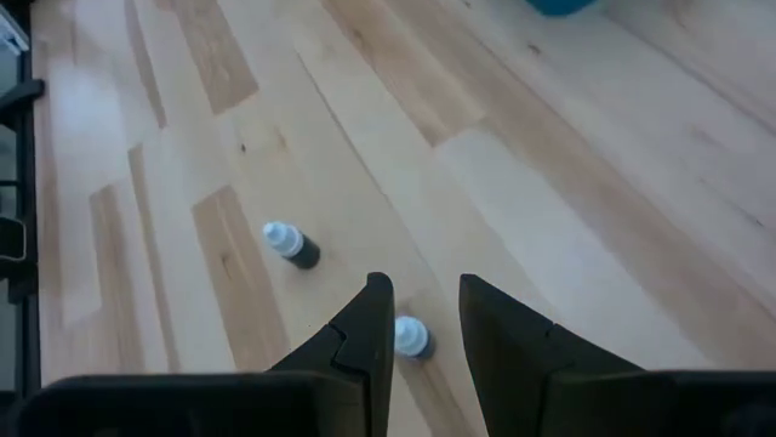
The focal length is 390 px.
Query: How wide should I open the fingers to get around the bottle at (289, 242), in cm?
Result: About 1.8 cm.
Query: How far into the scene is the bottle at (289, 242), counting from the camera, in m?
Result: About 0.225 m.
